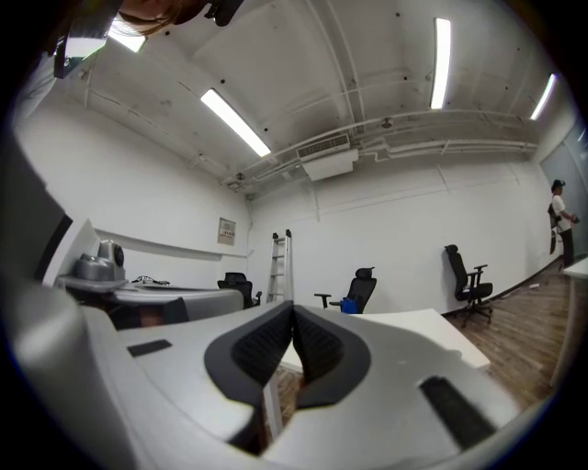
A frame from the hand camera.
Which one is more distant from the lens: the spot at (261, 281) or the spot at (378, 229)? the spot at (261, 281)
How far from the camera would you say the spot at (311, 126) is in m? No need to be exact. 2.1 m
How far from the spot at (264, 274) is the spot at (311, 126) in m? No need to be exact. 3.2 m
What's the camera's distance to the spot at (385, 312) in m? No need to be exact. 1.8 m
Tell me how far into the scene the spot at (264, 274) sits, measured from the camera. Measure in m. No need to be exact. 3.0 m
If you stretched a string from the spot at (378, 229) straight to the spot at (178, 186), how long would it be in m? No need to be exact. 3.7 m
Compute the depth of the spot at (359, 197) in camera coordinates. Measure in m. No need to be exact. 2.5 m
